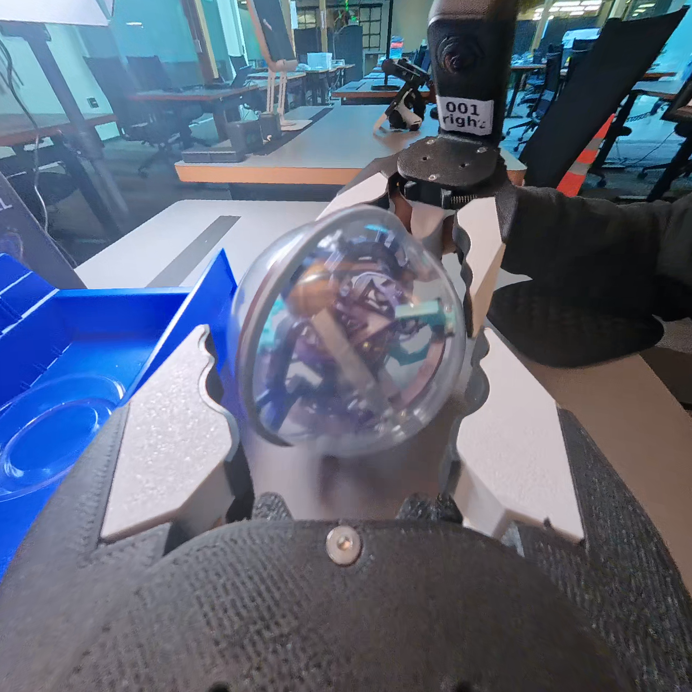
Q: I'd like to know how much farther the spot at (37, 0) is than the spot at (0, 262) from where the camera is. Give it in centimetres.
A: approximately 11.0 centimetres
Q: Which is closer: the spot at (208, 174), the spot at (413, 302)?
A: the spot at (413, 302)
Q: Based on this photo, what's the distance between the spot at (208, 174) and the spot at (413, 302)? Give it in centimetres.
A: approximately 70.5 centimetres
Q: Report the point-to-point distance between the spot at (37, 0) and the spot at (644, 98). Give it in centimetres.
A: approximately 526.3 centimetres
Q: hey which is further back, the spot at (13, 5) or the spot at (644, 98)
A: the spot at (644, 98)
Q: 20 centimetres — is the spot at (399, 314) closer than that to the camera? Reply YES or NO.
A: YES
